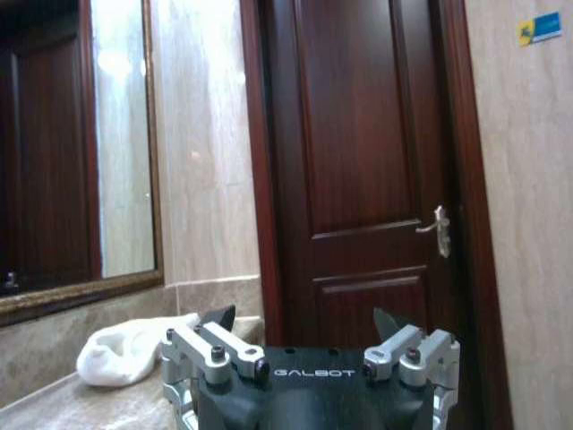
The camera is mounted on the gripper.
the towel near <130, 352> compared to the spot at pixel <250, 115>, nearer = towel near <130, 352>
depth of the spot at pixel <52, 105> (centimetres) = 152.6
depth reading for the spot at pixel <226, 178> (centimetres) = 123.1
camera-to-spot at pixel <521, 72> distance (centimetres) = 101.1
the spot at pixel <59, 159> vs the spot at pixel <474, 178> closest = spot at pixel <474, 178>
depth of the spot at pixel <361, 255> (centimetres) = 119.7
